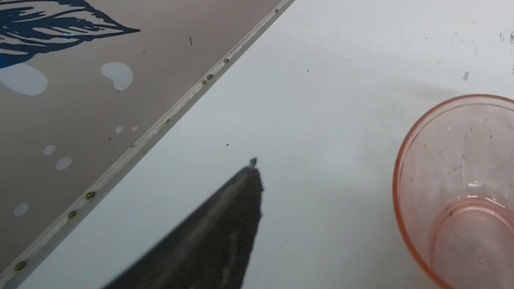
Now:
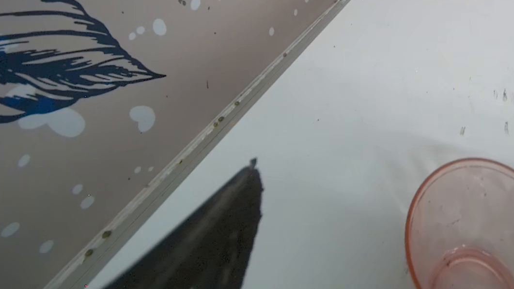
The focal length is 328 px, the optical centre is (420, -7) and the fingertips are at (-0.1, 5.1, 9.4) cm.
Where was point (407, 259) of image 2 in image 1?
[397, 217]
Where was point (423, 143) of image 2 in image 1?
[423, 90]
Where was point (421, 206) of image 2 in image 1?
[414, 150]
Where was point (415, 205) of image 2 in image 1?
[407, 148]
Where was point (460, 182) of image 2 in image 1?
[461, 123]
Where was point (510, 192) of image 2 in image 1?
out of view
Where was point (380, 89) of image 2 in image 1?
[374, 37]
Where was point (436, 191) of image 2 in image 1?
[432, 134]
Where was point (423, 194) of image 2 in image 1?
[416, 136]
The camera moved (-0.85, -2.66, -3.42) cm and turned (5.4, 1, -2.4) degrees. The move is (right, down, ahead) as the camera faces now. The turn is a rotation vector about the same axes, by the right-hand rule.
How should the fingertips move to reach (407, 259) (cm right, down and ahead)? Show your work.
Match in image 1: (397, 217)
Lens distortion: small
Without the rotation = (397, 217) rotated by (-5.4, -1, 2.4) degrees = (379, 265)
Shift in x = 379 - 407 = -28 px
Pixels from centre = 379 - 420 = -41 px
Depth = (focal length · move right - pixels from centre · move ahead) / shift = (328 · (-0.85) - (-41) · (-3.42)) / (-28) = (-278.8 - 140.22) / (-28) = -419.02 / (-28) = 15.0 cm
Right of the camera ≈ -0.6 cm
Down from the camera ≈ 11.4 cm
From the fingertips = (right, down, depth) - fingertips = (-0.6, 11.4, 15.0) - (-0.1, 5.1, 9.4) = (-0.5, 6.3, 5.6) cm
Between the fingers? no
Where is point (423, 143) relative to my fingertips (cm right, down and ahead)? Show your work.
Match in image 1: (423, 90)
Lens distortion: small, but non-square pixels can throw off triangulation
Depth ≈ 28.4 cm
Right of the camera ≈ 0.3 cm
Down from the camera ≈ 12.1 cm
From the fingertips = (right, down, depth) - fingertips = (0.3, 12.1, 28.4) - (-0.1, 5.1, 9.4) = (0.4, 7.0, 19.0) cm
Between the fingers? no
